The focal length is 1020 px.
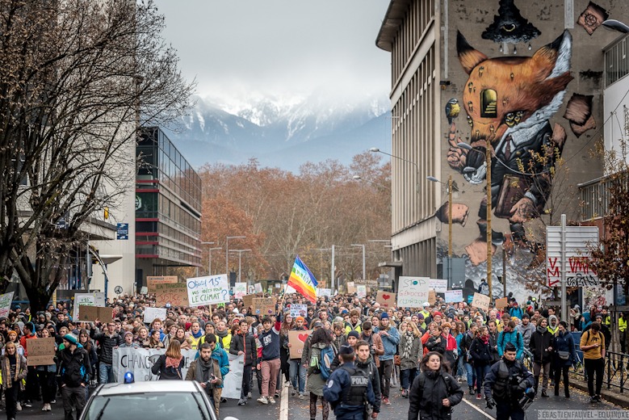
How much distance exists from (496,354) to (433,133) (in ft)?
164

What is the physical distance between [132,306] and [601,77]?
3935 cm

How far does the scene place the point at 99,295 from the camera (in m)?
31.3

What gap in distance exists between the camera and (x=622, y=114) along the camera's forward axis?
5872 cm

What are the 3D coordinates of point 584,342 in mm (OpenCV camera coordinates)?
(5015, 2470, 18984)

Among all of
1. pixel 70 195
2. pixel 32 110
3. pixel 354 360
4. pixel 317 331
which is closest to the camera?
pixel 354 360

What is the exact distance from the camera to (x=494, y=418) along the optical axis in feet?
55.8

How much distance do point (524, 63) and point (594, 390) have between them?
4519cm

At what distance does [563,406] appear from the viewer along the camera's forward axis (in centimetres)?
1869

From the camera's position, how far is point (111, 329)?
20859mm

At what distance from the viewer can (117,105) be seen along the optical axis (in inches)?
1033

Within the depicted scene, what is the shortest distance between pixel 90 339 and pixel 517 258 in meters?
45.6

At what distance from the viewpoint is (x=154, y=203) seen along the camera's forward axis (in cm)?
7738

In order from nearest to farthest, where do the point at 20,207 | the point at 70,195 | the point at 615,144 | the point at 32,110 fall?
the point at 32,110
the point at 70,195
the point at 20,207
the point at 615,144

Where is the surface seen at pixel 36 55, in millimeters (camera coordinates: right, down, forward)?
(-6211, -3457, 22828)

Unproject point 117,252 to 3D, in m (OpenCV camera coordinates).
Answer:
(-12.98, 2.79, 67.25)

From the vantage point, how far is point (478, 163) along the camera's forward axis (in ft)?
209

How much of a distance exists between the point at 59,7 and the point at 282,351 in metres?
9.93

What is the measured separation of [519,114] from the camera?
2488 inches

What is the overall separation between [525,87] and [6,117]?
45.2 m

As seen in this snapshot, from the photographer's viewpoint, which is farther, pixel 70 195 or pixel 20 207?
pixel 20 207

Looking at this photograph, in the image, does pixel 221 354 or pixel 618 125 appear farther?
pixel 618 125

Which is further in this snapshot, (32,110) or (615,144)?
(615,144)
